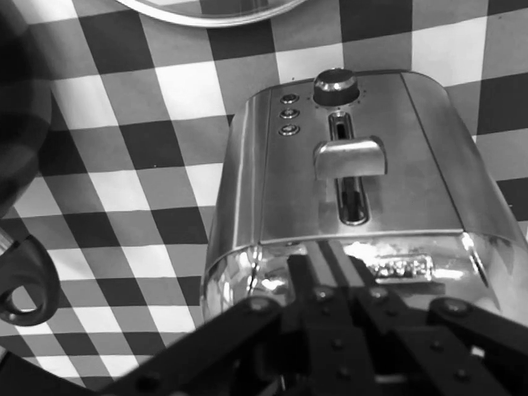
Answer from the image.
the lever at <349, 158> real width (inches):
0.7
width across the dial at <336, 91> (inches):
1.0
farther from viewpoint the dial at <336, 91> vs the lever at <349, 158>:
dial
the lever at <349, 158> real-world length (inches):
1.2
